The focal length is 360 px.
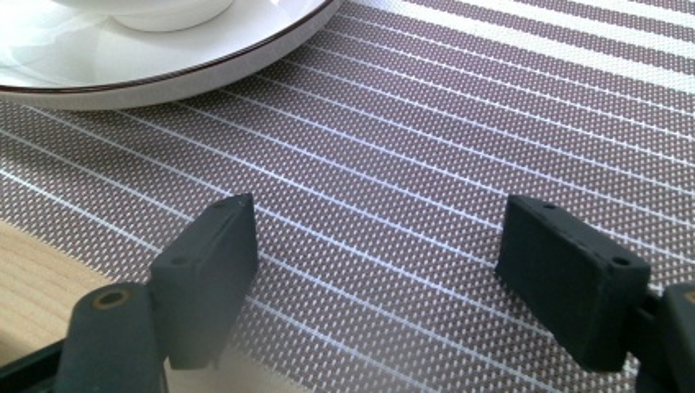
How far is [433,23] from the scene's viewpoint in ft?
0.529

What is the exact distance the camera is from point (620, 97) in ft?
0.455

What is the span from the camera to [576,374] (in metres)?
0.090

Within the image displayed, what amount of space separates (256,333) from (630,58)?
0.596 ft

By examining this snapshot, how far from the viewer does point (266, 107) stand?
0.448 feet

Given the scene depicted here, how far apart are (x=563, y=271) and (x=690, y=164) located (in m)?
0.095

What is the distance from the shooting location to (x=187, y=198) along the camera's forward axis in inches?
4.61

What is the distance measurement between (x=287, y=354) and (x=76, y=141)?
0.359ft

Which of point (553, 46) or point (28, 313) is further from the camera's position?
point (553, 46)

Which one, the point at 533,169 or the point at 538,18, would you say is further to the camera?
the point at 538,18

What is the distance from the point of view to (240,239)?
0.077 meters

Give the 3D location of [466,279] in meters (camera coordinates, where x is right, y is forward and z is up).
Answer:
(0.035, 0.104, -0.024)

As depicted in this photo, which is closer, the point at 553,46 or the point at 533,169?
the point at 533,169

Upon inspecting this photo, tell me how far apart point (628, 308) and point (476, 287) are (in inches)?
1.66

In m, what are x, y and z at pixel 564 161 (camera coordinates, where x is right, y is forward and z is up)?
(0.076, 0.124, 0.012)

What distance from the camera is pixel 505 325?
9.7 centimetres

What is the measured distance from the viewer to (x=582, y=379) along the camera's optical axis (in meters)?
0.086
